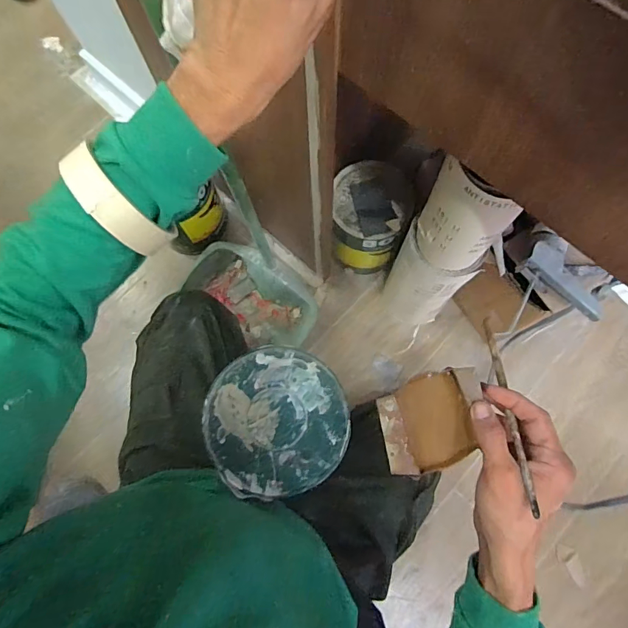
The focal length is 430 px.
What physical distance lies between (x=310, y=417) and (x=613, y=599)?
30.27 inches

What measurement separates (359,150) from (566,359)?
62.0cm

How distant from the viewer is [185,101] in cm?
27.2

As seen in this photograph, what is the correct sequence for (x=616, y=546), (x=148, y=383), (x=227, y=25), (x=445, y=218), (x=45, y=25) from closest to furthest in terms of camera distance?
(x=227, y=25) → (x=445, y=218) → (x=148, y=383) → (x=616, y=546) → (x=45, y=25)

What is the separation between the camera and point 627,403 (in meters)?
0.884

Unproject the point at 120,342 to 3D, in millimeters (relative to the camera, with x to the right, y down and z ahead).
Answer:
(-428, 63, 949)

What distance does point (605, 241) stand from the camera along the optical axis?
337 millimetres

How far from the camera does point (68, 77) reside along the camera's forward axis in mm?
1168

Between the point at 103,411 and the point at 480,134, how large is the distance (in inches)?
35.52

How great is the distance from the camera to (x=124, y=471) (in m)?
0.621

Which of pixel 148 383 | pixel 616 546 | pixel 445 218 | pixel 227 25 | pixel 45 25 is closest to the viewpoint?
pixel 227 25

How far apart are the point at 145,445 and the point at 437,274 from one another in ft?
1.677

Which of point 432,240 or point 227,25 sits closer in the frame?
point 227,25

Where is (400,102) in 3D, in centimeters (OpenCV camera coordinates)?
(8.0, -19.4, 39.4)

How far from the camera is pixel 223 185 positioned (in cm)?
88.6

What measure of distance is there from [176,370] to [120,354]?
359 mm

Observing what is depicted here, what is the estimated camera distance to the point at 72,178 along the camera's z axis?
0.929 feet

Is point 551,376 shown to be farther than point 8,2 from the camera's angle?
No

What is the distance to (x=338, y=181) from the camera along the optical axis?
0.830 m

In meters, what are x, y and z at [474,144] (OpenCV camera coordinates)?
(0.136, -0.144, 0.364)

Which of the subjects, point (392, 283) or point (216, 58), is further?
point (392, 283)

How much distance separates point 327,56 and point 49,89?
112.2 cm

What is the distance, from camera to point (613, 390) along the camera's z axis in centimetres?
89.6
